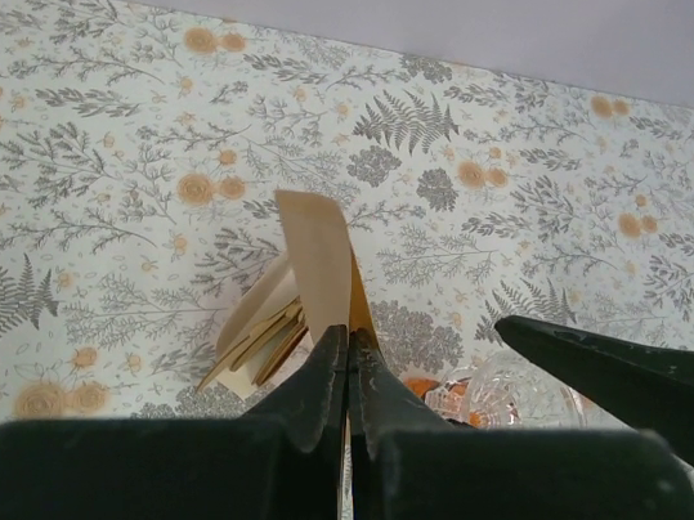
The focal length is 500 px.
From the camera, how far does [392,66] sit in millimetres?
701

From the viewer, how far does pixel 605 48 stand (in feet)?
2.322

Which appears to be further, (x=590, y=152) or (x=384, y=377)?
(x=590, y=152)

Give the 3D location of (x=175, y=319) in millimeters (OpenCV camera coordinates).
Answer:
(-177, 62, 521)

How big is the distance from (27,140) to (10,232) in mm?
104

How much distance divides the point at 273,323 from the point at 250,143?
0.256 meters

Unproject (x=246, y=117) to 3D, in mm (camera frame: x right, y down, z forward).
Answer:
(-122, -173, 615)

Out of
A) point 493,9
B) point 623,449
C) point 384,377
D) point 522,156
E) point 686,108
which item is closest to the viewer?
point 623,449

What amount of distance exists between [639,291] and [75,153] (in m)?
0.744

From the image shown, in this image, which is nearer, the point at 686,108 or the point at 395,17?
the point at 395,17

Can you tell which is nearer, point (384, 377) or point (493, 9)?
point (384, 377)

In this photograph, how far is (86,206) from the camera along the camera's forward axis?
1.741 ft

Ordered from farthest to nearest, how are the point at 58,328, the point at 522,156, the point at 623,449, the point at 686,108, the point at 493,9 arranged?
the point at 686,108, the point at 522,156, the point at 493,9, the point at 58,328, the point at 623,449

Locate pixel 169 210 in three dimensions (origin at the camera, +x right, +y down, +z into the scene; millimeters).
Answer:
(-195, -54, 554)

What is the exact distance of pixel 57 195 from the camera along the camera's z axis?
0.526 meters

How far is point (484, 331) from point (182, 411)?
360mm

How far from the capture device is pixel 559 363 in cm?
14.5

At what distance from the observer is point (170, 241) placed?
54.4 cm

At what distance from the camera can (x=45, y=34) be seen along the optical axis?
576mm

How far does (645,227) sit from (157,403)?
2.327ft

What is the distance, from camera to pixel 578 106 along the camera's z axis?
78.2 cm

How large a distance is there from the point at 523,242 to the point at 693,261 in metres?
0.301

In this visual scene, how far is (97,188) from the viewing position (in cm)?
53.9
